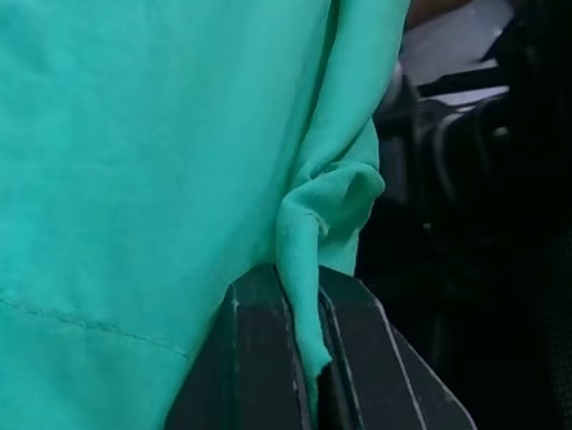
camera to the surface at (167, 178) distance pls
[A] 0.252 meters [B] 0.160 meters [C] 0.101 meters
C
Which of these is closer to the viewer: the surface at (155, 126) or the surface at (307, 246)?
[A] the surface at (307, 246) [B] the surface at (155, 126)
A
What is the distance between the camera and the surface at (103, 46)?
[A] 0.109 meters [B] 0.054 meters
A
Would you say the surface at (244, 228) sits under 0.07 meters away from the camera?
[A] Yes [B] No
B
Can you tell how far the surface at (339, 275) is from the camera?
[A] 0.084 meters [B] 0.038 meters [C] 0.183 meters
A
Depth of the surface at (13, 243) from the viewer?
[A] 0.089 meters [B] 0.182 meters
A
